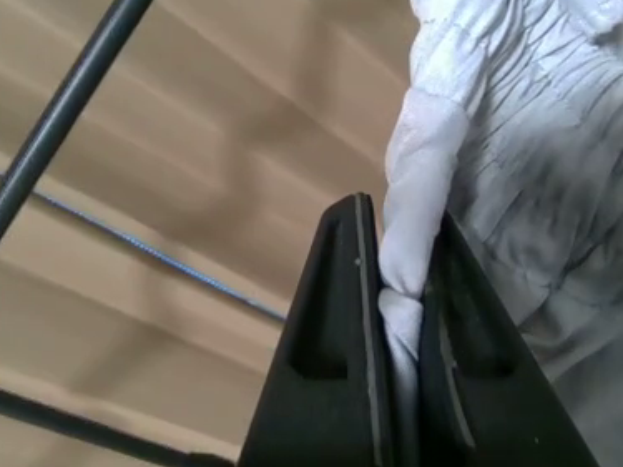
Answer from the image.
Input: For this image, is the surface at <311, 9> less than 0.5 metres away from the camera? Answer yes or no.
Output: No
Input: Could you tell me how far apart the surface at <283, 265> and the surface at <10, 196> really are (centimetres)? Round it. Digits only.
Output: 44
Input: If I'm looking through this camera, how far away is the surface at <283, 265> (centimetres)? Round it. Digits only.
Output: 81
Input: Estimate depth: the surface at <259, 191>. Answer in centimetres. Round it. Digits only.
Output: 77
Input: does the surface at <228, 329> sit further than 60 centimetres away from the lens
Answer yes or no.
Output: Yes
